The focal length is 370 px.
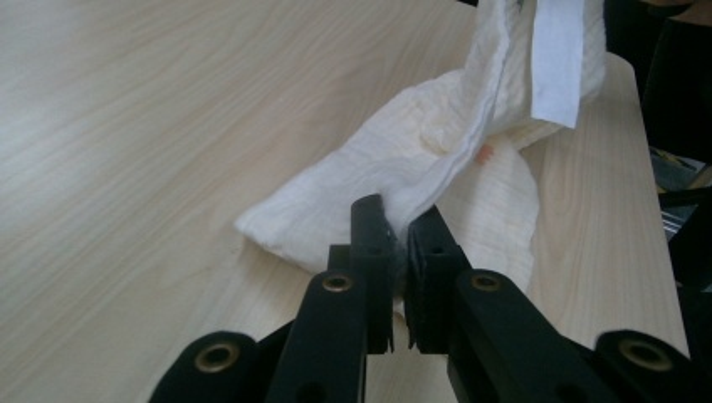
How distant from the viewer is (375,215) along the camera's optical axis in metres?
0.10

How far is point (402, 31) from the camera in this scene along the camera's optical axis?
0.37 m

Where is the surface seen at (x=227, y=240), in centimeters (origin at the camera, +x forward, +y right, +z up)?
(18.9, -6.7, -2.0)

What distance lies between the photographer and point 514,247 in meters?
0.21

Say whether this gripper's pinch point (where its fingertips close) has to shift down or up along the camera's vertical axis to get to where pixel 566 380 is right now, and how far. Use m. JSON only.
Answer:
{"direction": "down", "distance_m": 0.016}

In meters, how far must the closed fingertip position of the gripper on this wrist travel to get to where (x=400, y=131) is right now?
0.10

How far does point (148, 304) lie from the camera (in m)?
0.16

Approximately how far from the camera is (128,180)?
7.96 inches

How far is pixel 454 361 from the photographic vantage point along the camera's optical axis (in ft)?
0.25

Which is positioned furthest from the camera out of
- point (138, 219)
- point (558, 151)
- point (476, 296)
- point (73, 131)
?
point (558, 151)

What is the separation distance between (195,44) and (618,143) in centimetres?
36.0

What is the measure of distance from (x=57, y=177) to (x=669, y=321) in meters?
0.34

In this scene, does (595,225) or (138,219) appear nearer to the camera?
(138,219)

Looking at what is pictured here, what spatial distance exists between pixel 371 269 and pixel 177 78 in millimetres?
253

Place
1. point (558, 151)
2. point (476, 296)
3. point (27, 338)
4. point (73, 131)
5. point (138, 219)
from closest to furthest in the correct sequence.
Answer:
point (476, 296), point (27, 338), point (138, 219), point (73, 131), point (558, 151)

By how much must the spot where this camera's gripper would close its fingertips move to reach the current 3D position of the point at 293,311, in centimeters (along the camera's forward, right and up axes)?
(5.7, -3.9, -4.4)

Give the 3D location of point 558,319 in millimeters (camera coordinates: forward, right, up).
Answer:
(189, 106, -62)

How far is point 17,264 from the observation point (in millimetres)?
164

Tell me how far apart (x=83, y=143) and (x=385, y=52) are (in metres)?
0.25

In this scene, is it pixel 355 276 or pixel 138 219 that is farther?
pixel 138 219

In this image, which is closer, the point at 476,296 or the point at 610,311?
the point at 476,296

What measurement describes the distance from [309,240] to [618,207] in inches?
8.74

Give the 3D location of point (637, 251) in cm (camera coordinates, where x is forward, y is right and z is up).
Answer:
(22.9, 17.8, -3.1)

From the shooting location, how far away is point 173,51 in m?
0.28

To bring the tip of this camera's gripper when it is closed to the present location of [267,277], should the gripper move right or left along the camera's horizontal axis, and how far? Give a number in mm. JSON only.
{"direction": "left", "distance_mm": 53}

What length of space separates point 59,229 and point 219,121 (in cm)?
10.8

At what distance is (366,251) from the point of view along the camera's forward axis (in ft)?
0.26
